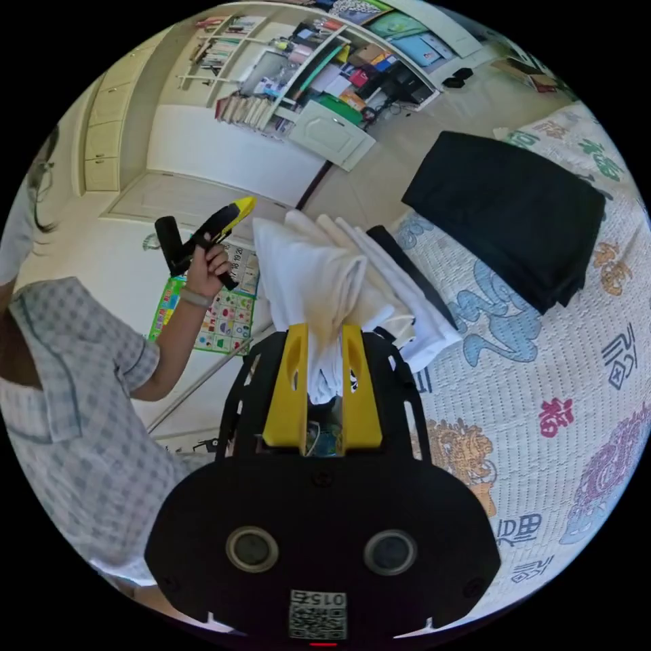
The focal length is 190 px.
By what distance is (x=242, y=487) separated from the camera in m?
0.040

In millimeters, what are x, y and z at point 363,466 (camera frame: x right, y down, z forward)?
(11, 39, 47)

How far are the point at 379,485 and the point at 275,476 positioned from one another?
29 mm

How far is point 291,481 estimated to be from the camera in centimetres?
4.3

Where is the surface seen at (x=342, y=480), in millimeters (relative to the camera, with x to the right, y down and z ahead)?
(4, 42, 43)

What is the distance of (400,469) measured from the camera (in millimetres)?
45

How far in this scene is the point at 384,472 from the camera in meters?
0.045

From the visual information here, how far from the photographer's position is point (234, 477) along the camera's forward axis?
0.042 meters

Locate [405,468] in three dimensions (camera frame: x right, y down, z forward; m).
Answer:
(0.023, 0.041, 0.045)

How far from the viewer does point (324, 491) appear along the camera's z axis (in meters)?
0.041

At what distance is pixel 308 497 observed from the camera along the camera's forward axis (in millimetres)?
39

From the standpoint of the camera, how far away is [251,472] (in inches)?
1.73

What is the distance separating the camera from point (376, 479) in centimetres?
4.3
